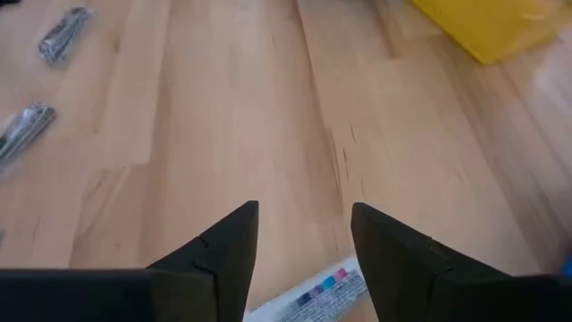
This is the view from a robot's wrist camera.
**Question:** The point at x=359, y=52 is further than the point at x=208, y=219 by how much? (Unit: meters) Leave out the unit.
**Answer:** 0.069

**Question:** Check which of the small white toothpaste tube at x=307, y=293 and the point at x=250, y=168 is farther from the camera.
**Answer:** point at x=250, y=168

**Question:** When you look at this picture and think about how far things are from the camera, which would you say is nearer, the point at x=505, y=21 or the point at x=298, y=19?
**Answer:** point at x=505, y=21

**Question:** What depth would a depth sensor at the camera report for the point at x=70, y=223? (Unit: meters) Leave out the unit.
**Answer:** 0.202

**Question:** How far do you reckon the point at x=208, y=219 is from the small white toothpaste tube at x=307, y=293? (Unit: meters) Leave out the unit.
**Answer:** 0.083

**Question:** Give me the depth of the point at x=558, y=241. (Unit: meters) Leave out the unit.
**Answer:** 0.182

